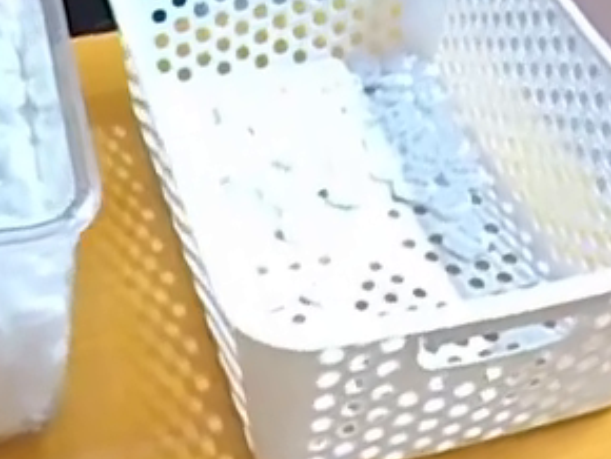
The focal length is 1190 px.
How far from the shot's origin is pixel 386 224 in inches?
23.75

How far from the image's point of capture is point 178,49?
656 mm

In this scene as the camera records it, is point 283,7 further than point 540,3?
Yes

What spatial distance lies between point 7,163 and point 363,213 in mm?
175

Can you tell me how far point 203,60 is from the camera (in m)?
0.662

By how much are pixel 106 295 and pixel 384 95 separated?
0.200m

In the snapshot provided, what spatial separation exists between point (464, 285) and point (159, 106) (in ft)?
0.636

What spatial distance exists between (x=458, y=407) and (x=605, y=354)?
2.52 inches

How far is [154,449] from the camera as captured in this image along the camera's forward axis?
501mm

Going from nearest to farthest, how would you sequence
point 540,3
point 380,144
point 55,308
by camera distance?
point 55,308 < point 540,3 < point 380,144

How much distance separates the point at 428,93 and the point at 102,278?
216mm

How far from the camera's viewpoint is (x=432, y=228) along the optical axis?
60.0 centimetres

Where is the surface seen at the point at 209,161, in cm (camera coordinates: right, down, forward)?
(-4.9, -3.5, 62.0)

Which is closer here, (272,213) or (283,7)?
(272,213)

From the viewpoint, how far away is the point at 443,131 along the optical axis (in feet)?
2.128

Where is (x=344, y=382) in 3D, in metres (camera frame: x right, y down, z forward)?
(0.014, 0.056, 0.432)

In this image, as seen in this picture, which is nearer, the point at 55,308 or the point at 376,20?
the point at 55,308

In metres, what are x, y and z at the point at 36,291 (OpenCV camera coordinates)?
(-0.098, 0.023, 0.442)

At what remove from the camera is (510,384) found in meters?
0.477

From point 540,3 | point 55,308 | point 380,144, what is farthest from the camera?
point 380,144

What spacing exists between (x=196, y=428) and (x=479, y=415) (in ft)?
0.402

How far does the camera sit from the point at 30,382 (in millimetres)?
463

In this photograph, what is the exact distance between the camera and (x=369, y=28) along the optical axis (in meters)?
0.686
